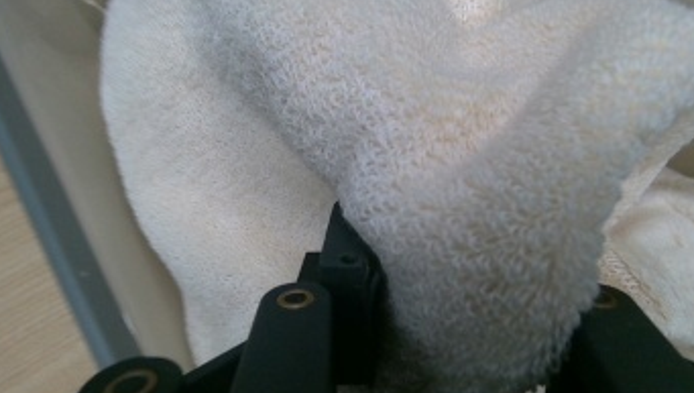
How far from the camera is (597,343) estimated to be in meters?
0.06

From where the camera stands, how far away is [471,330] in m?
0.07

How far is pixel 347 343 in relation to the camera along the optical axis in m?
0.08

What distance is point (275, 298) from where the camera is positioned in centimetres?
7.3

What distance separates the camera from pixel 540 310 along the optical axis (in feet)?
0.22

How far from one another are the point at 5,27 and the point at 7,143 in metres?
0.05

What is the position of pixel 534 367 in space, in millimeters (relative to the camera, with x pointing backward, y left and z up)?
(-68, -30, -27)

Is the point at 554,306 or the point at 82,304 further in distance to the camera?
the point at 82,304

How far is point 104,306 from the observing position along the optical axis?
113mm

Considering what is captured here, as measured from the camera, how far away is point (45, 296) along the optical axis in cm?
20.5

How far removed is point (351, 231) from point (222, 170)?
6.2 cm

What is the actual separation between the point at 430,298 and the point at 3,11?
157mm

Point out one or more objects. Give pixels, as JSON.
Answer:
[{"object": "cream towel", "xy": [475, 212]}]

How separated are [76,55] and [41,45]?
0.02 m

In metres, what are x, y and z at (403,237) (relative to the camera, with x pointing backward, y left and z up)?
(-0.076, -0.010, -0.007)

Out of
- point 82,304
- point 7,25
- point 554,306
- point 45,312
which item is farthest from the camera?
point 45,312

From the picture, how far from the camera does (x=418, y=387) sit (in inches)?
3.07

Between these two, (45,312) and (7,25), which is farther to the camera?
(45,312)
